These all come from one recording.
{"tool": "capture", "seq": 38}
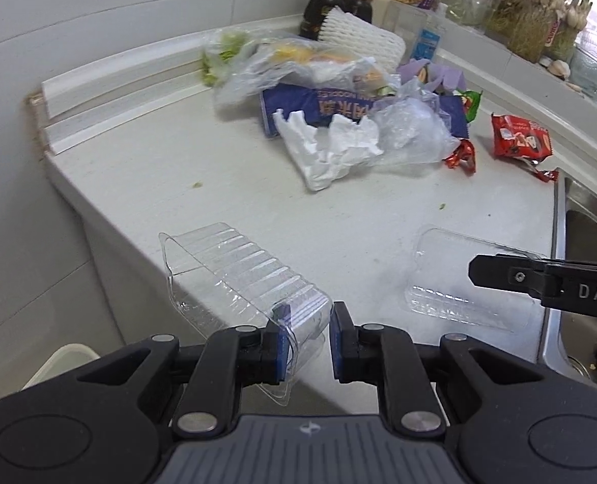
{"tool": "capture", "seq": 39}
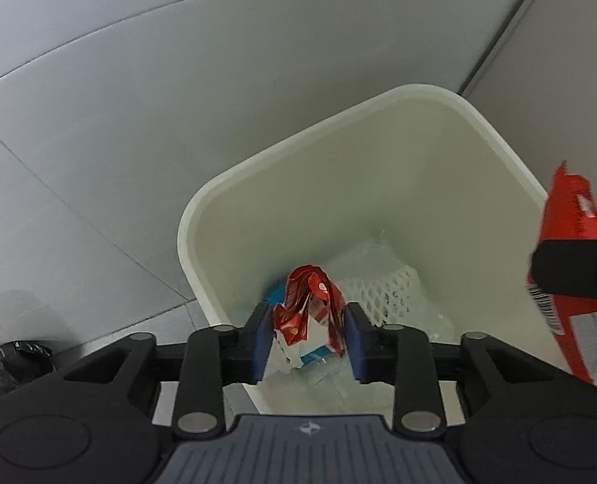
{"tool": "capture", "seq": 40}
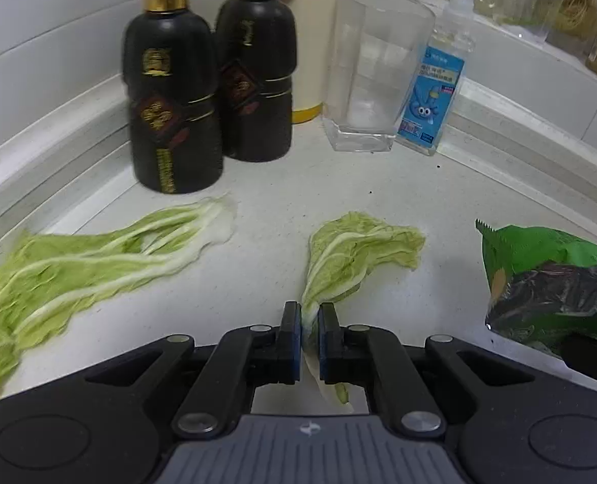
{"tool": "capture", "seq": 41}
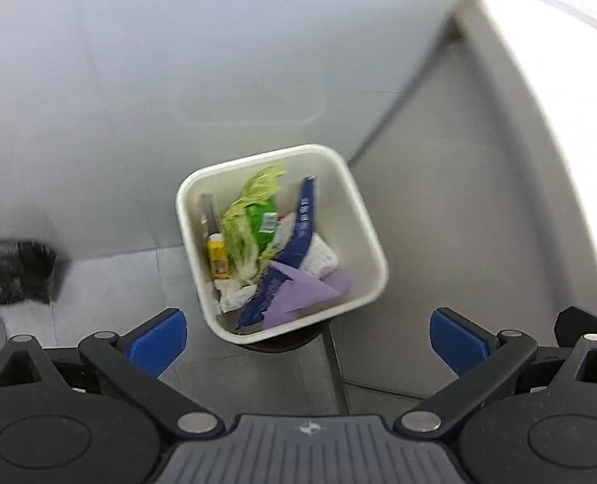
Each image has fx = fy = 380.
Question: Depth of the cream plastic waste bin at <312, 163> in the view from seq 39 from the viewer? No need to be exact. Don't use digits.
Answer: twenty-five centimetres

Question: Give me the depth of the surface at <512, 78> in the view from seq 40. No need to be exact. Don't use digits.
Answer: twenty-four centimetres

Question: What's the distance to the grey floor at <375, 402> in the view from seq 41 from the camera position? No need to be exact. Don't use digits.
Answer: sixty-eight centimetres

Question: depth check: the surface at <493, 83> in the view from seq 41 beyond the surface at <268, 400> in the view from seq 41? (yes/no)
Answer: no

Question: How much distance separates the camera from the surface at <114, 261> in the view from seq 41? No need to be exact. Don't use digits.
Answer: eighty-one centimetres

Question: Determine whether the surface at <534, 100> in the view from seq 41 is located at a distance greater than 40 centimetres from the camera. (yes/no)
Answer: no

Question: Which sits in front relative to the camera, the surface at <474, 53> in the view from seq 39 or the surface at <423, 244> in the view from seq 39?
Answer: the surface at <474, 53> in the view from seq 39

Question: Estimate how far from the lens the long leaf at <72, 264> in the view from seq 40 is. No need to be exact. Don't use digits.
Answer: seventeen centimetres

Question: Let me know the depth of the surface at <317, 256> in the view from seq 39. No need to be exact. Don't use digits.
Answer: forty centimetres

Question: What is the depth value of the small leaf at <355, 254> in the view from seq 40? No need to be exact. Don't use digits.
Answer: seventeen centimetres

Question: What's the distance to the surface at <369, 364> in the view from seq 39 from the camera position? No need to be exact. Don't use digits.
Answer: ten centimetres

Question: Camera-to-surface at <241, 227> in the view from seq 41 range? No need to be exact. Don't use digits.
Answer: fifty-three centimetres

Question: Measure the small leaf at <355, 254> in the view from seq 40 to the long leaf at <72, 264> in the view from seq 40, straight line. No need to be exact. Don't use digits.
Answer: fourteen centimetres

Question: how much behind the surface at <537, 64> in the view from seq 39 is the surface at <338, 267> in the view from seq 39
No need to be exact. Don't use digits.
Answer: twenty-one centimetres

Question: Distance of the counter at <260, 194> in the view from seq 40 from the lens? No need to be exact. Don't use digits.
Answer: twenty-four centimetres

